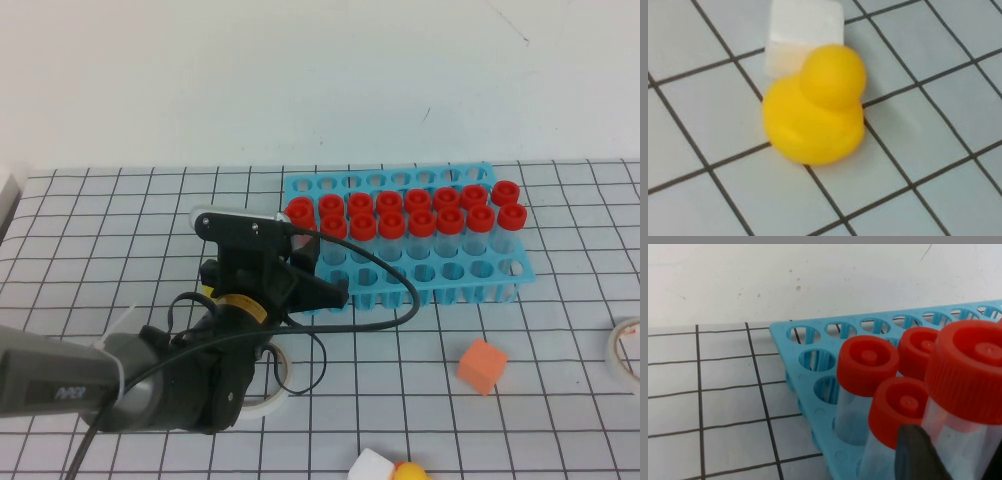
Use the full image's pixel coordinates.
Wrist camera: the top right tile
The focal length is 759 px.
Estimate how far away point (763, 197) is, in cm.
33.2
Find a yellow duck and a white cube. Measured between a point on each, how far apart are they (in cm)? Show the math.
Yellow duck: at (816, 110), depth ≈ 33.4 cm
White cube: at (804, 26), depth ≈ 35.3 cm
Difference in the image plane ≈ 4.2 cm
Depth difference = 35.3 - 33.4 = 1.9 cm
Total distance = √(difference in the image plane² + depth difference²) = √(4.2² + 1.9²) = 4.6 cm
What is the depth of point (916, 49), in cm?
40.3
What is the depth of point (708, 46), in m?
0.364
